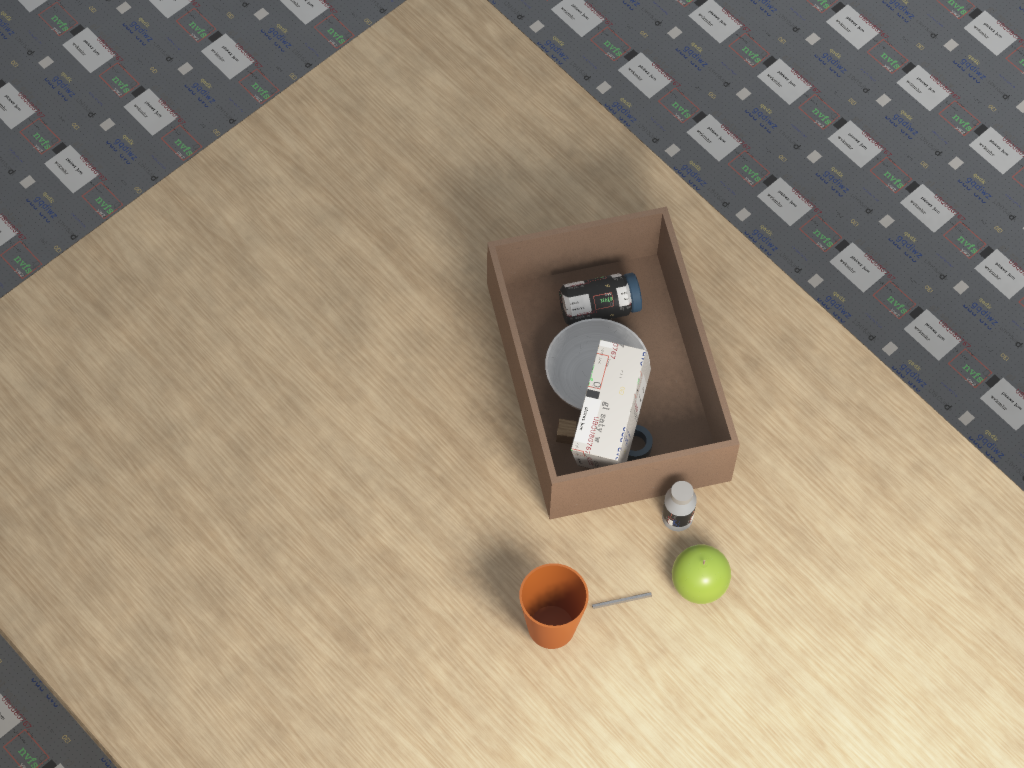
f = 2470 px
**Question:** Please identify which of the bottle seen at (679,506) and the point at (837,287) is nearest the camera.
**Answer:** Closer: the bottle seen at (679,506)

**Question:** Range to the block seen at (566,431)?
**Answer:** Looks like 343cm.

**Question:** Say the depth of the point at (209,332).
**Answer:** That's 352cm.

**Question:** Tell which is farther away: the point at (668,152) or the cup seen at (553,604).
**Answer:** Looks like the point at (668,152).

